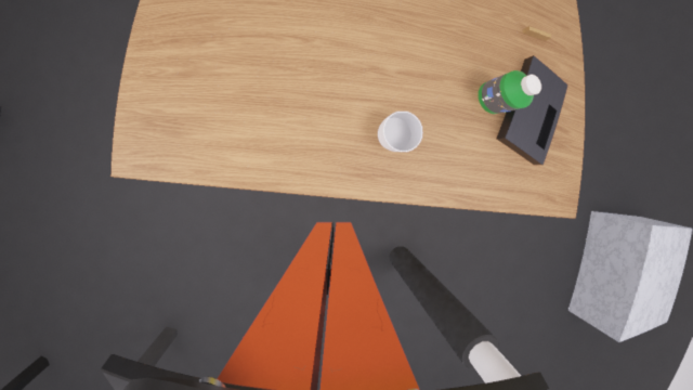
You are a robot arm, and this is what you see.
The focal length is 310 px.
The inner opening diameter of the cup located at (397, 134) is 5.9 centimeters.
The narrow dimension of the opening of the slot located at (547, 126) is 2.5 centimeters.
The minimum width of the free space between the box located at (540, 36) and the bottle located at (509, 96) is 14.6 centimeters.
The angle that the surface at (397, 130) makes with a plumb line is 90°.
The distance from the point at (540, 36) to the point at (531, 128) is 21.5 centimeters.
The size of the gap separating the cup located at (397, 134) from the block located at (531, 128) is 17.0 centimeters.
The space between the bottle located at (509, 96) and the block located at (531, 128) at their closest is 0.8 centimeters.
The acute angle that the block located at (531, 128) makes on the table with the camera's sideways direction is 64°.
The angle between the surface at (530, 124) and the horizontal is 0°.
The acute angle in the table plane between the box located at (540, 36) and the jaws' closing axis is 2°.
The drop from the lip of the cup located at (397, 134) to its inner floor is 5.1 centimeters.
